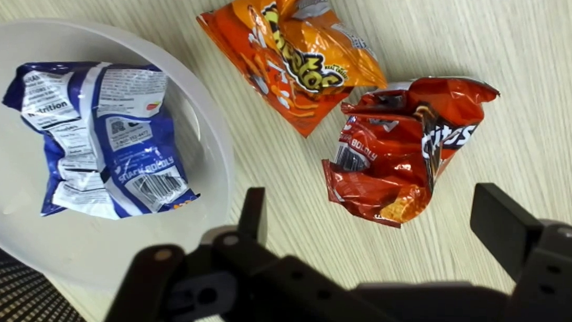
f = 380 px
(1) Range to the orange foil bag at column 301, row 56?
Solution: roughly 23.8 cm
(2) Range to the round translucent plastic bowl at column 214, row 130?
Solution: roughly 22.9 cm
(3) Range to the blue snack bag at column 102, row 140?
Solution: roughly 27.6 cm
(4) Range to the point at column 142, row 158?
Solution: roughly 29.7 cm
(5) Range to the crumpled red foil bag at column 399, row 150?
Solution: roughly 27.1 cm
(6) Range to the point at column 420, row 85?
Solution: roughly 23.7 cm
